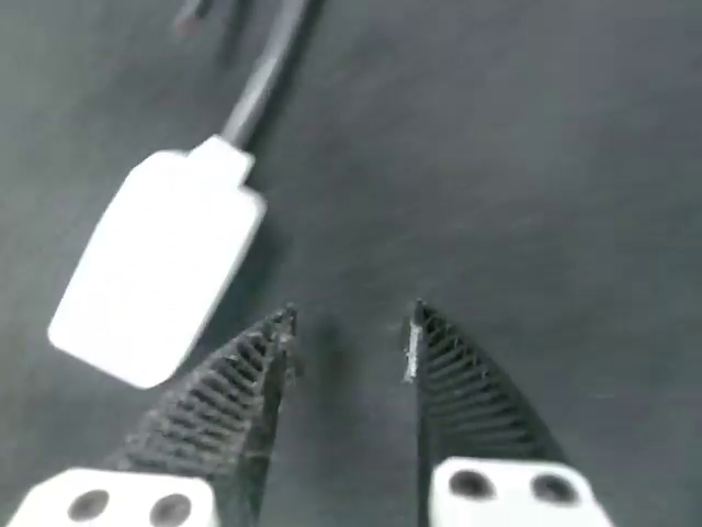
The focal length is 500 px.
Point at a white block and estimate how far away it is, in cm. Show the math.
Pixel: (155, 269)
Opposite edges: (97, 368), (227, 142)
Size in the image = √((227 - 97)² + (368 - 142)²) = 261 px
True size ≈ 6.3 cm
Distance = focal length × true size / size in the image = 500 × 6.3 / 261 = 12.1 cm
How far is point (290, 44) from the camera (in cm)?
12.1
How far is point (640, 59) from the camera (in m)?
0.120
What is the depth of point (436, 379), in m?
0.100
